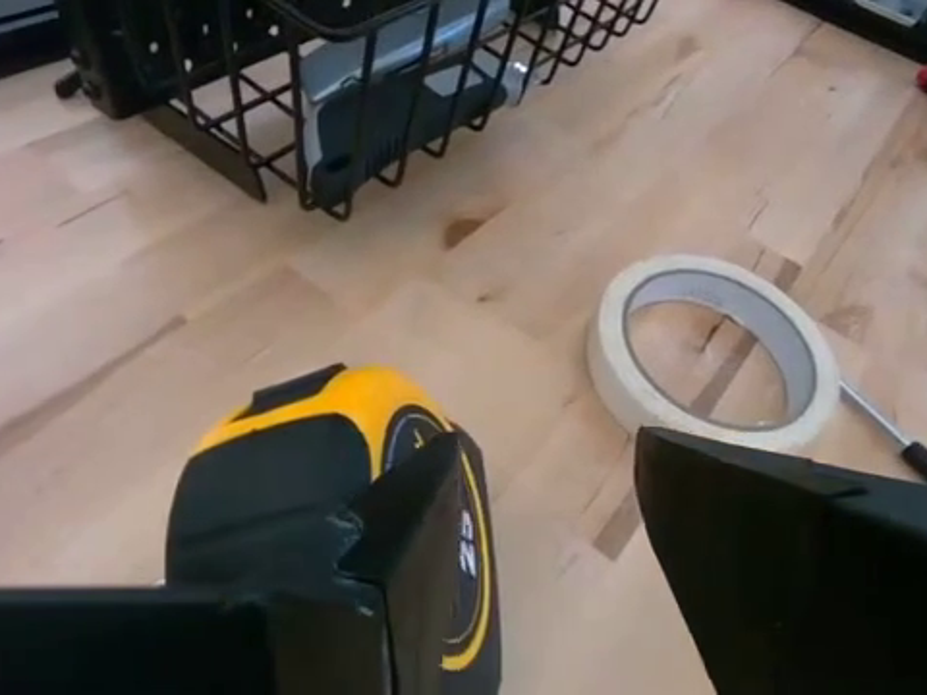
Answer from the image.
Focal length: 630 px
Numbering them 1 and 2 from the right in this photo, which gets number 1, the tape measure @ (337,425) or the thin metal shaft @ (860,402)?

The thin metal shaft.

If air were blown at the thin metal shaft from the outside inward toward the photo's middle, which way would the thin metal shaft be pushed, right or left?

Left.

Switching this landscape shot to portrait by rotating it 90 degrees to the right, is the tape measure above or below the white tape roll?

Above.

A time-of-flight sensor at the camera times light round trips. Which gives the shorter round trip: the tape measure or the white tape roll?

The tape measure.

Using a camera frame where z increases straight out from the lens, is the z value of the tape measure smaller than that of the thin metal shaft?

Yes.

